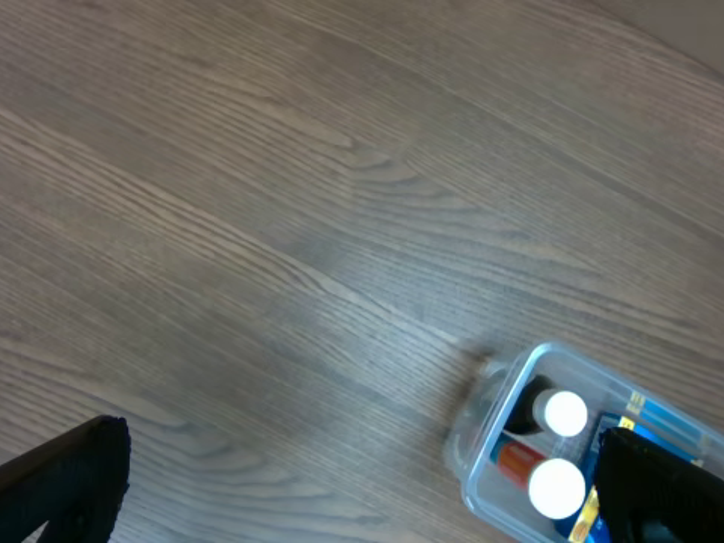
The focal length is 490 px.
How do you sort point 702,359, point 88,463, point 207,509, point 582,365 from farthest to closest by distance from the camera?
point 702,359
point 207,509
point 582,365
point 88,463

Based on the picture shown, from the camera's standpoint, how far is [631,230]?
1.552ft

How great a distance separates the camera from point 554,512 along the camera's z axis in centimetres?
29.0

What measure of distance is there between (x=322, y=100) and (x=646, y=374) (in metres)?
0.396

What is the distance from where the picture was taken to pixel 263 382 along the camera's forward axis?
1.352ft

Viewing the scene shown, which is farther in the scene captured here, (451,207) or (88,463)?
(451,207)

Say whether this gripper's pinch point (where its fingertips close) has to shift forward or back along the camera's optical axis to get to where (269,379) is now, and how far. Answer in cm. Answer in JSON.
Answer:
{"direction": "forward", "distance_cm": 31.8}

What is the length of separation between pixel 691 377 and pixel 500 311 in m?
0.199

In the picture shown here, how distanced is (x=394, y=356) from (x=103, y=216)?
0.906 feet

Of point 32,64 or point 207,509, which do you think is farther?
point 32,64

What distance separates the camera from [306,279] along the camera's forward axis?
0.428 meters

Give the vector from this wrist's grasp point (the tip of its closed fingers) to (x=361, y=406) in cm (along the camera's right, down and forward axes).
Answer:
(0.1, 8.2, 32.4)

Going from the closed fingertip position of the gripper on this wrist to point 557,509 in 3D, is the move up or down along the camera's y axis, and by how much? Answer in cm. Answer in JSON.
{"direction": "down", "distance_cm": 10.8}

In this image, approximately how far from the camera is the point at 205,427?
15.82 inches

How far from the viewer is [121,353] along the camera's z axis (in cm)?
40.1

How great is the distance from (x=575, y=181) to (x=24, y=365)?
1.678ft

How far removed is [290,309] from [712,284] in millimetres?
410

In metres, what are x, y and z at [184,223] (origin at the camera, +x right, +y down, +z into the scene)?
(-0.152, -0.041, 0.421)

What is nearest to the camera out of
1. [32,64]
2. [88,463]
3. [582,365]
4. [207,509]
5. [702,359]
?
[88,463]

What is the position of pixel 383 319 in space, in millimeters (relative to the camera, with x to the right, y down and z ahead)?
(19, 42, 431)

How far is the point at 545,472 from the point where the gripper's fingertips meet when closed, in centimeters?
24.3

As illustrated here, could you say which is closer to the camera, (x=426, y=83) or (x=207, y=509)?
(x=207, y=509)

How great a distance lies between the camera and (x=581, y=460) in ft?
1.427

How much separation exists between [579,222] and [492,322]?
131 mm

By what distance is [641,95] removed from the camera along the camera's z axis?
49.3 cm

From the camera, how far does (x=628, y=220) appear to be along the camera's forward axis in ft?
1.554

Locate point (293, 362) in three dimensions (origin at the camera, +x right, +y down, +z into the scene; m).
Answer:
(-0.058, 0.078, 0.417)
